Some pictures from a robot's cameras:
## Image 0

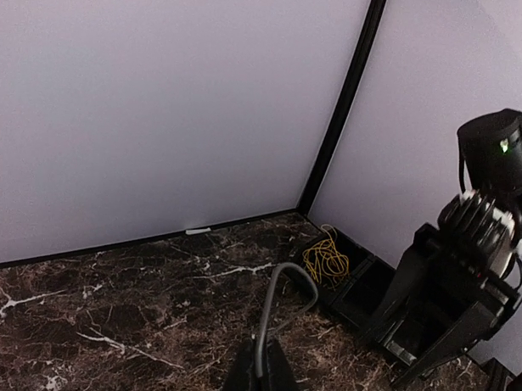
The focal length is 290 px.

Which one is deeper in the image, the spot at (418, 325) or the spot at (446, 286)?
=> The spot at (418, 325).
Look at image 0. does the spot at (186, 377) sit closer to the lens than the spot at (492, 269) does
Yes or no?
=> No.
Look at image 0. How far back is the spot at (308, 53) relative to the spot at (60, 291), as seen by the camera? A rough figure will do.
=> 23cm.
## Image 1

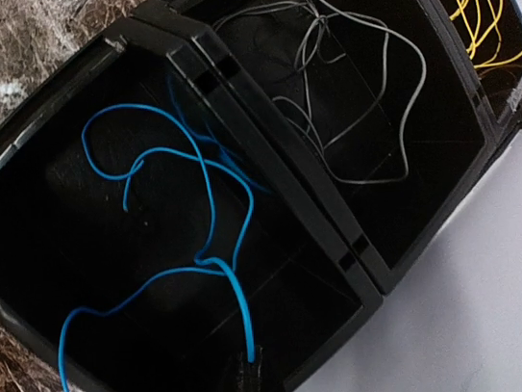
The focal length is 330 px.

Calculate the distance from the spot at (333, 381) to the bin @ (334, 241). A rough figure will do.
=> 18cm.
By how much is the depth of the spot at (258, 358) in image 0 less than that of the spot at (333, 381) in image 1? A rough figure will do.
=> 16cm.
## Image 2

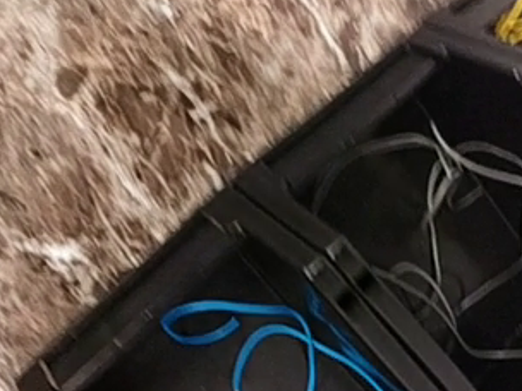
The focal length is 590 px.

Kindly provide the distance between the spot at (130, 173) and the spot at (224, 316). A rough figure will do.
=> 8cm.
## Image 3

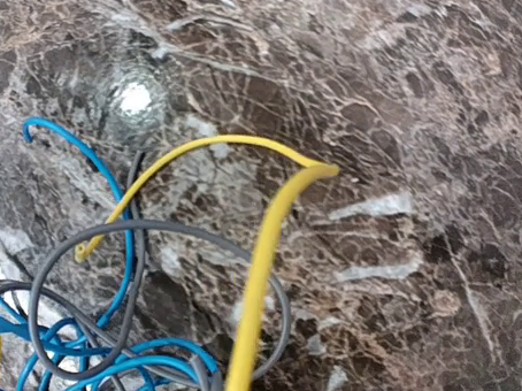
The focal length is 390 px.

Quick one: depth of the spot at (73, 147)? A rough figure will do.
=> 11cm.
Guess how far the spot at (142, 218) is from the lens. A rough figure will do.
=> 10cm.
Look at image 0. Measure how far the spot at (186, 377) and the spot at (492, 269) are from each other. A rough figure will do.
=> 39cm.
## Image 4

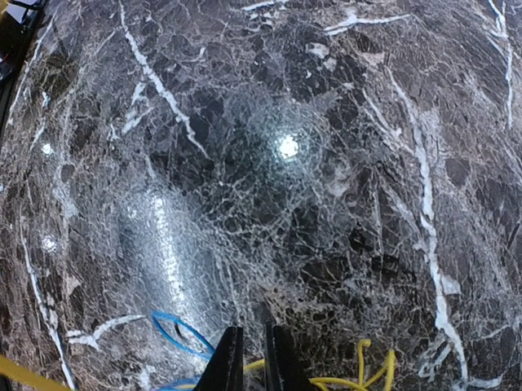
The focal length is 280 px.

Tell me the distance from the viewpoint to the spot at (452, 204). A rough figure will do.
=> 12cm.
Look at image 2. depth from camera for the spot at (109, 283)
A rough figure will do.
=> 26cm.
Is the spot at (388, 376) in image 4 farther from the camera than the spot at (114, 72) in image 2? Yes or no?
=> No.
